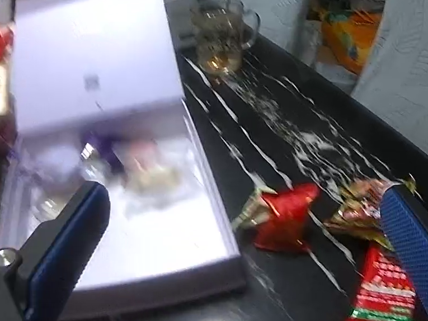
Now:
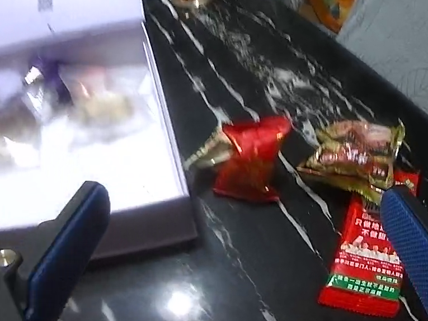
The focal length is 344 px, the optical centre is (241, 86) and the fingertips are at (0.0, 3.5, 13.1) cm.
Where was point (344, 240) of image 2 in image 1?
[364, 280]
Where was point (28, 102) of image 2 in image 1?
[86, 176]
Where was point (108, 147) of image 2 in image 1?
[162, 213]
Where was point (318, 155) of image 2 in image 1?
[341, 212]
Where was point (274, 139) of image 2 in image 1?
[304, 202]
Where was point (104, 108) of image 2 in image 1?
[156, 179]
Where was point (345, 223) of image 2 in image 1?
[365, 266]
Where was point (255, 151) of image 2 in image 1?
[289, 213]
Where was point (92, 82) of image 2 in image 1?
[144, 156]
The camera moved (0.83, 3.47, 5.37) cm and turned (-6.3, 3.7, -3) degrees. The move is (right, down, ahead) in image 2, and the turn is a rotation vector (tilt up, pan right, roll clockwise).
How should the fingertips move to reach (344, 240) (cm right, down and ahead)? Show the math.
Same point in image 1: (364, 280)
Lens distortion: too large to triangulate
Estimated depth ≈ 22.9 cm
Right of the camera ≈ 7.6 cm
Down from the camera ≈ 11.4 cm
From the fingertips = (right, down, depth) − fingertips = (7.6, 11.4, 22.9) − (0.0, 3.5, 13.1) = (7.6, 7.9, 9.8) cm
Would the fingertips close on that exact spot? no
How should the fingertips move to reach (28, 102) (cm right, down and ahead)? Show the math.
Same point in image 1: (86, 176)
Lens distortion: too large to triangulate
Estimated depth ≈ 28.1 cm
Right of the camera ≈ -20.2 cm
Down from the camera ≈ 1.5 cm
From the fingertips = (right, down, depth) − fingertips = (-20.2, 1.5, 28.1) − (0.0, 3.5, 13.1) = (-20.2, -2.0, 15.0) cm
Would the fingertips close on that exact spot? no
